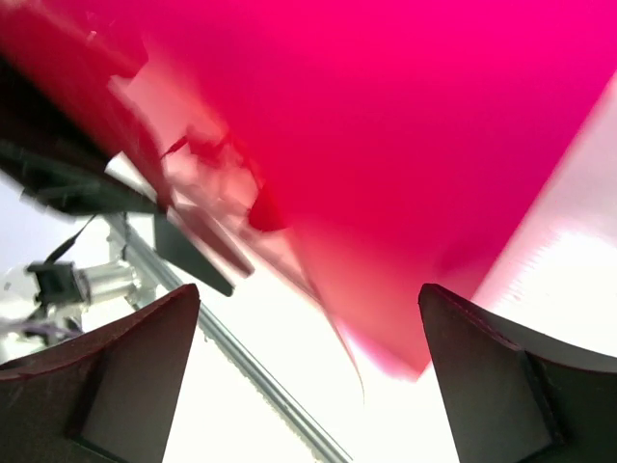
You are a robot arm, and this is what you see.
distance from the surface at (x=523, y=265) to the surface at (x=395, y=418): 0.175 meters
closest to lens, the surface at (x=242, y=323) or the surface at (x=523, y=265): the surface at (x=523, y=265)
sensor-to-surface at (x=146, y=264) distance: 0.625 meters
